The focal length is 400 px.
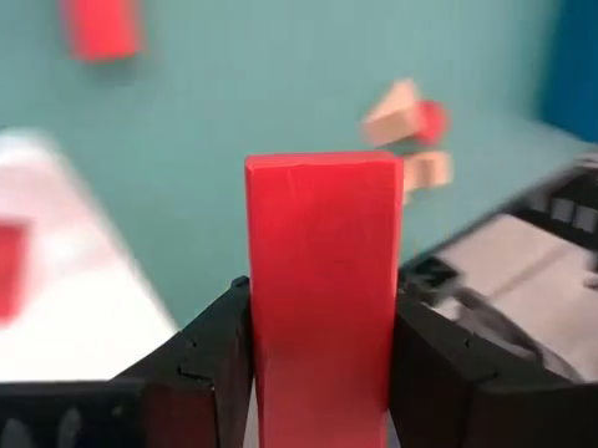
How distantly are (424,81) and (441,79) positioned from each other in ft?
0.070

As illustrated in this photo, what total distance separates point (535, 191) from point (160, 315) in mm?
483

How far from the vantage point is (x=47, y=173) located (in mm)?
234

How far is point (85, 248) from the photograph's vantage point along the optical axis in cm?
26.4

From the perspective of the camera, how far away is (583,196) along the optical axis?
69.3 cm

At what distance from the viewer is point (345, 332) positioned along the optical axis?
0.084 m

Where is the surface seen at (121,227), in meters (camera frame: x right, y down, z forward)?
(-0.123, 0.002, 0.273)

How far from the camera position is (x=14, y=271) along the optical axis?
9.23 inches

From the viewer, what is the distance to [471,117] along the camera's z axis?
407 millimetres

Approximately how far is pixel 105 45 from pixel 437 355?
22.4 centimetres

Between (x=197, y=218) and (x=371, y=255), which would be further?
(x=197, y=218)

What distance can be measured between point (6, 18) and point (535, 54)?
0.446 meters

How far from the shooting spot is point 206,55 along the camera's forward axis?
25.3cm

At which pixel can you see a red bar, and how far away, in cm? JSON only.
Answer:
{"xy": [320, 293], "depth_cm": 8.1}

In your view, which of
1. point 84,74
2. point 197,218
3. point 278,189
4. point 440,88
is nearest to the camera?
point 278,189

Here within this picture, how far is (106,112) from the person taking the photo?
0.238 metres

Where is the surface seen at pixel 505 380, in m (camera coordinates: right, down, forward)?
(0.030, 0.023, 0.059)

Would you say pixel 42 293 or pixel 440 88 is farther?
pixel 440 88
